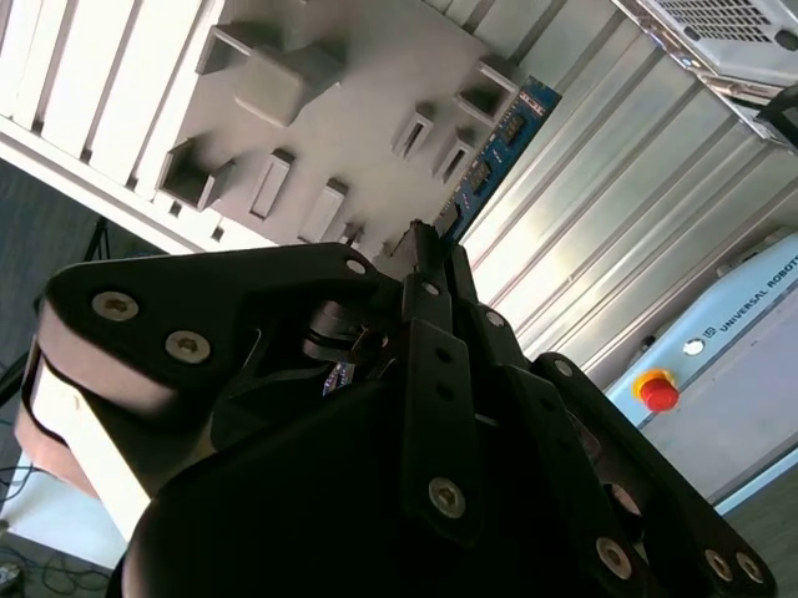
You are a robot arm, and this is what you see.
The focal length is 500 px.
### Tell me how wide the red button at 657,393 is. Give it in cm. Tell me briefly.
In reality, the red button at 657,393 is 3.1 cm wide.

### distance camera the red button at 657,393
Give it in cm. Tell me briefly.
From the lens, the red button at 657,393 is about 42.1 cm away.

